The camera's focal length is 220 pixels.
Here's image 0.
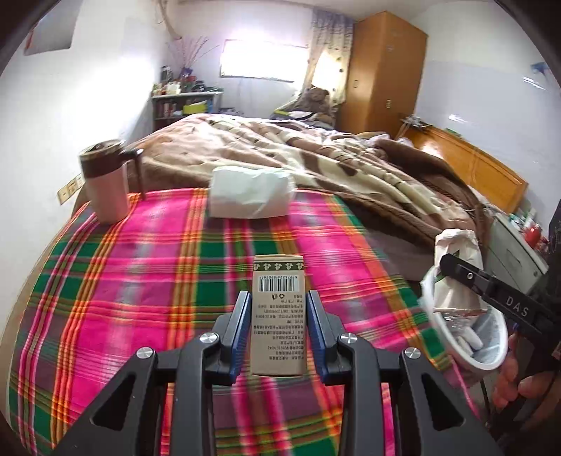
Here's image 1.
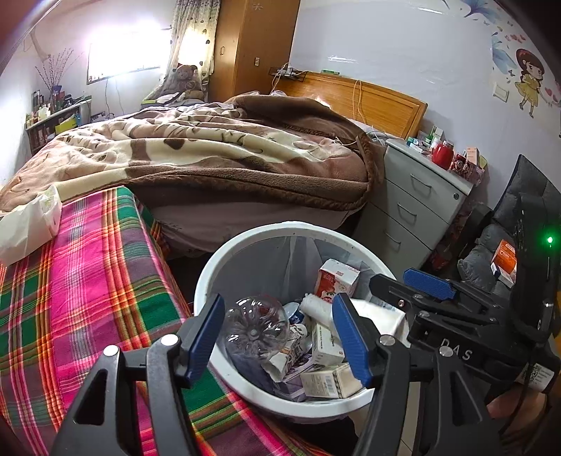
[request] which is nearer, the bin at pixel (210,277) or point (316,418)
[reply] point (316,418)
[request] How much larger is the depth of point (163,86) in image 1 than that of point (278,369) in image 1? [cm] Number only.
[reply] 139
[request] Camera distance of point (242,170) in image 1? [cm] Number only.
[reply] 49
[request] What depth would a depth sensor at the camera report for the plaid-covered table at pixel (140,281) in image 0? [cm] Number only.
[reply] 22
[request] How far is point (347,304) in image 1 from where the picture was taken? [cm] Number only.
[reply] 10
